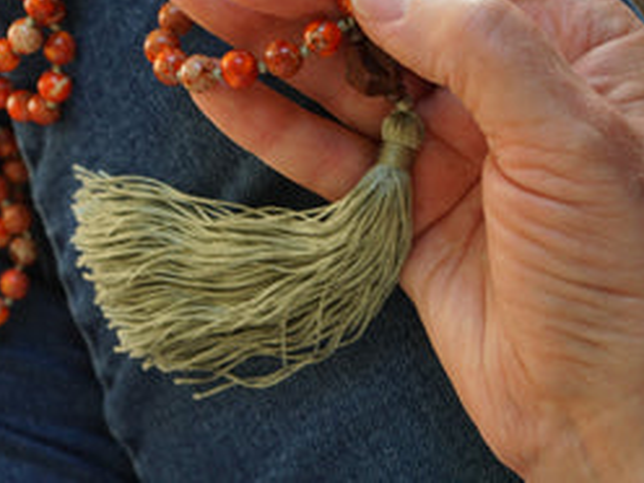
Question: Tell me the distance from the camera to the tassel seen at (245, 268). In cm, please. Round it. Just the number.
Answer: 34

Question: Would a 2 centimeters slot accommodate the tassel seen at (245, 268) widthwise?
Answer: No.

